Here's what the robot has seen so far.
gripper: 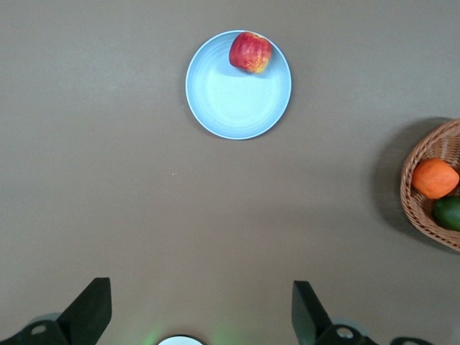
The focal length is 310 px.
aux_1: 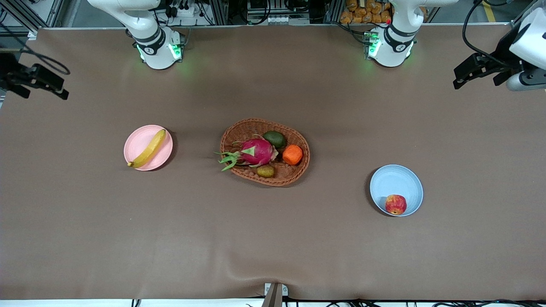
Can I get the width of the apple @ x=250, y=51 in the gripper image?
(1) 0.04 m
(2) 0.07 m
2
